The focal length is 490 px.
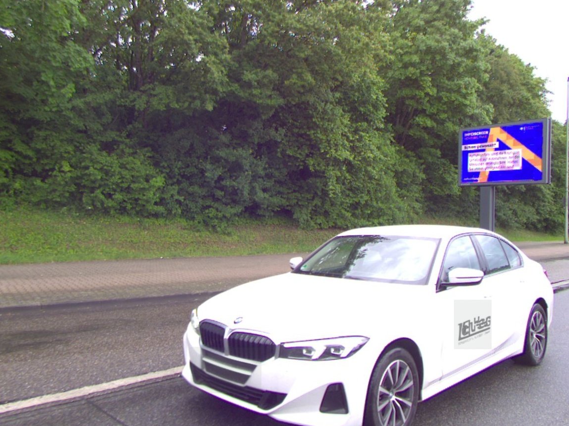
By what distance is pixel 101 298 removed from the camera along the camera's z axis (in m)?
8.56

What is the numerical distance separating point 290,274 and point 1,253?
12.3 meters

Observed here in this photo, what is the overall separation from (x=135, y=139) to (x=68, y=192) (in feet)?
14.2

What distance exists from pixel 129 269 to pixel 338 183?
10.7 m

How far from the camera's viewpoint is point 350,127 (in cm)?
2208

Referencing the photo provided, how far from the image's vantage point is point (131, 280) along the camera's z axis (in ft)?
34.5

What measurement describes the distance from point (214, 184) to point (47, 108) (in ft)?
24.3

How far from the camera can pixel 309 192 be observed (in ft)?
72.7

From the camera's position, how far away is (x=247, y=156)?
19316 mm

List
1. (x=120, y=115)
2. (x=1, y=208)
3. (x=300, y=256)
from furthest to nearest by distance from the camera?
(x=120, y=115) → (x=1, y=208) → (x=300, y=256)

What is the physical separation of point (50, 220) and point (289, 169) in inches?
390

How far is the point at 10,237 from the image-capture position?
47.7ft

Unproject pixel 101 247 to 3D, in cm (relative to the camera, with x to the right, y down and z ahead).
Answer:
(-600, 110, 1564)

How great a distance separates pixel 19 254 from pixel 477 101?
2577 centimetres

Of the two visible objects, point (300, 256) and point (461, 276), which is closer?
point (461, 276)

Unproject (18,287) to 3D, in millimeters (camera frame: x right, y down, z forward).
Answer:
(-5198, 1399, 9132)

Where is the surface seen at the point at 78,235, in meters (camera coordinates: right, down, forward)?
(-6.88, 0.71, 15.80)

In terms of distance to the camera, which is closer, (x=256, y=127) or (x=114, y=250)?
(x=114, y=250)

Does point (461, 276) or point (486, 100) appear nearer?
point (461, 276)

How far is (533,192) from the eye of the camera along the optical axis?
135 feet

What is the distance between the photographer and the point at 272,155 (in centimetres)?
2052

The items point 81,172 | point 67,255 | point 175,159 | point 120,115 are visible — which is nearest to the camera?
point 67,255

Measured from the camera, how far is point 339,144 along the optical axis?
67.2 ft
